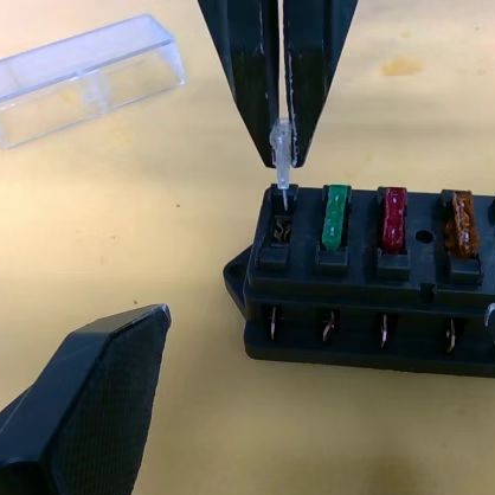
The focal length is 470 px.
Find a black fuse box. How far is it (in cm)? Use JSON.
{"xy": [357, 304], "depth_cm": 11.9}
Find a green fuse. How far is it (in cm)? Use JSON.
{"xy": [338, 192], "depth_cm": 12.9}
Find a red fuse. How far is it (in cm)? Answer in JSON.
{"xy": [393, 230], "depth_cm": 11.9}
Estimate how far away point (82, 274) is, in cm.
15.9
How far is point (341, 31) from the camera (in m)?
0.093
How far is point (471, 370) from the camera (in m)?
0.123
